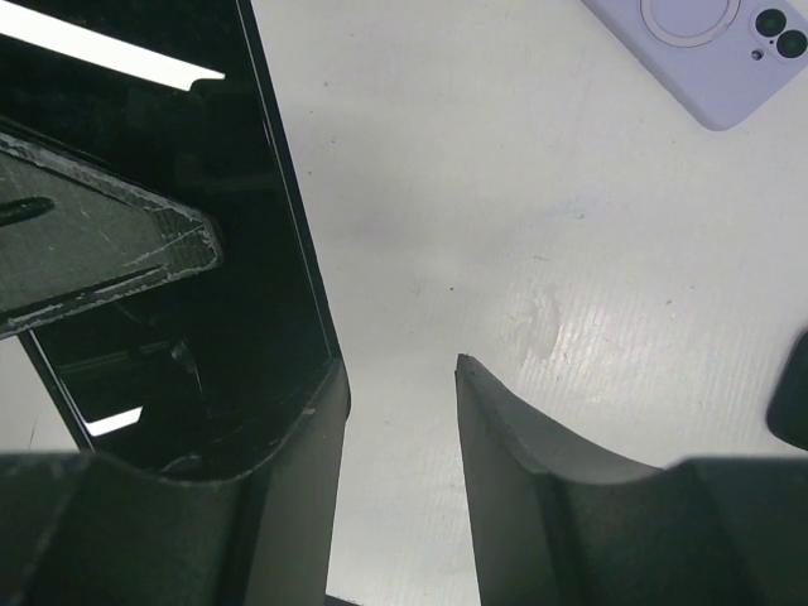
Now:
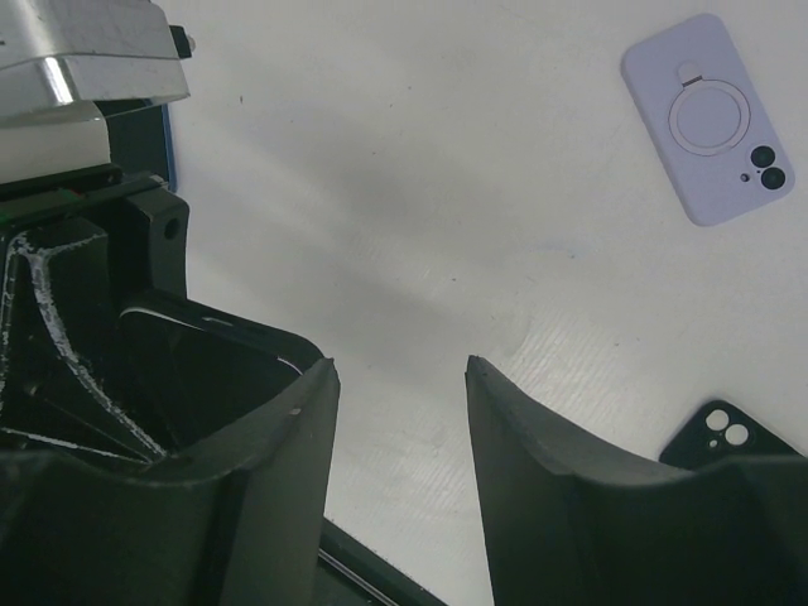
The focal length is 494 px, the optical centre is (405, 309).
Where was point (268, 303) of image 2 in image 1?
hidden
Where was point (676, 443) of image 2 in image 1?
[780, 395]
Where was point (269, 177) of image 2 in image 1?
hidden
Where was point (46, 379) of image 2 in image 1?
moved
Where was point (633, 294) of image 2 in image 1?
[668, 237]
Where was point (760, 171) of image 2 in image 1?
[773, 40]
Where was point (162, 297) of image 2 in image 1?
moved
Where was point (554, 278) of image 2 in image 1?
[569, 248]
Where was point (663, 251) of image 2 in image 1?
[686, 175]
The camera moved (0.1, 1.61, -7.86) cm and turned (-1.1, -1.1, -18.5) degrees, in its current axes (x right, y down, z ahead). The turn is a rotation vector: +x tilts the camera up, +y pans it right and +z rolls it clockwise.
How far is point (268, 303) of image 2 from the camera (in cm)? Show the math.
In image 1: hidden, so can't triangulate
Depth by eye ≈ 43.3 cm
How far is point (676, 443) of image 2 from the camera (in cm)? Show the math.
In image 1: (780, 395)
Lens distortion: small
With the camera's turn undone = (780, 395) rotated by (1.1, 1.1, 18.5) degrees = (747, 503)
Disparity in x = 747 - 676 = 71 px
Pixels from centre = 747 - 405 = 342 px
Depth = (focal length * move right - pixels from centre * move ahead) / disparity = (494 * 0.1 - 342 * (-7.86)) / 71 = (49.4 - (-2688.12)) / 71 = 2737.52 / 71 = 38.6 cm
